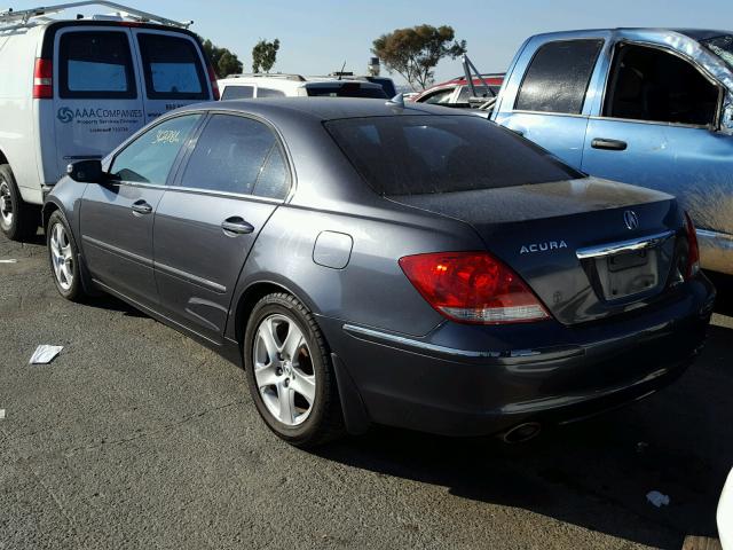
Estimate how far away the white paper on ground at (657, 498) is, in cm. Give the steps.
Edges: (646, 494), (668, 504)
Physical span: about 9.6 cm
Apparent span = sqrt((668 - 646)^2 + (504 - 494)^2) = 24 px
Focal length: about 790 px
Distance = focal length * physical span / apparent span = 790 * 9.6 / 24 = 316.0 cm
